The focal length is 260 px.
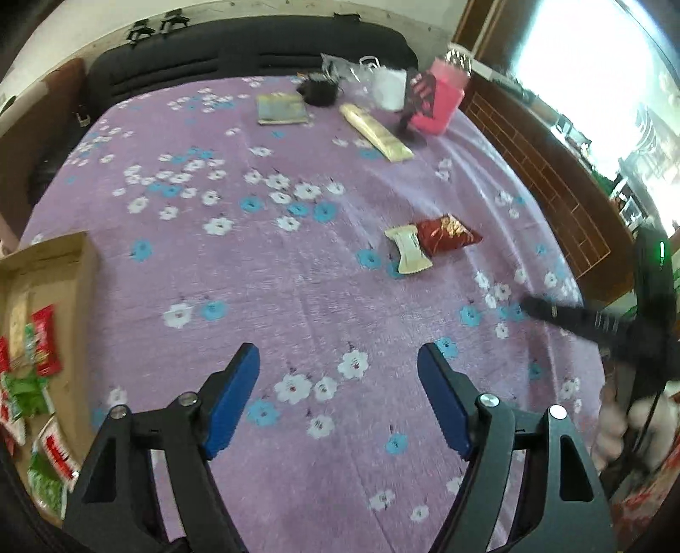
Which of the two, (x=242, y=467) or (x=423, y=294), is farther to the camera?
(x=423, y=294)

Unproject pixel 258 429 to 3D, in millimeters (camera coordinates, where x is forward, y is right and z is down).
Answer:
(158, -56, 105)

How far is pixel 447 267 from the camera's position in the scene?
0.849ft

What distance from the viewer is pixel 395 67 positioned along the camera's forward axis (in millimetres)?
1038

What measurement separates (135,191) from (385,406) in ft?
1.144

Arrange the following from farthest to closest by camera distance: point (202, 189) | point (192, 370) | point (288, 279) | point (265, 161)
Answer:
point (265, 161) > point (202, 189) > point (288, 279) > point (192, 370)

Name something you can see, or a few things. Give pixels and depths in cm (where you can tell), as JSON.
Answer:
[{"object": "cardboard tray", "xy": [63, 272]}, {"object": "worktop", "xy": [264, 277], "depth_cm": 21.5}]

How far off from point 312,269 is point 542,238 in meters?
0.352

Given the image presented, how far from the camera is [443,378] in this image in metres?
0.084

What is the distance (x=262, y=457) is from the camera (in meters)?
0.148

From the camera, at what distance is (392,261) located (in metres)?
0.249

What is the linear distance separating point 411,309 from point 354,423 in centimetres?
11.2

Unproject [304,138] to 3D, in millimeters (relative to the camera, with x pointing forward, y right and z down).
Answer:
(323, -46, -196)

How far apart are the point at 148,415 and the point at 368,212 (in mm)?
262

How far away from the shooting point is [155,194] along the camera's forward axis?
23.3 cm

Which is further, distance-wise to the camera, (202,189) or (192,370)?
(202,189)

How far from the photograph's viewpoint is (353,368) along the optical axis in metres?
0.194

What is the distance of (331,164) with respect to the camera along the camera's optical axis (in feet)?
0.990
